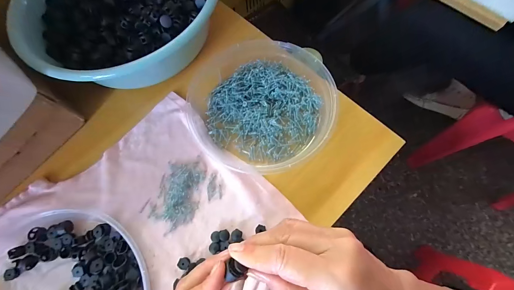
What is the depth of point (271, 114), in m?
0.322
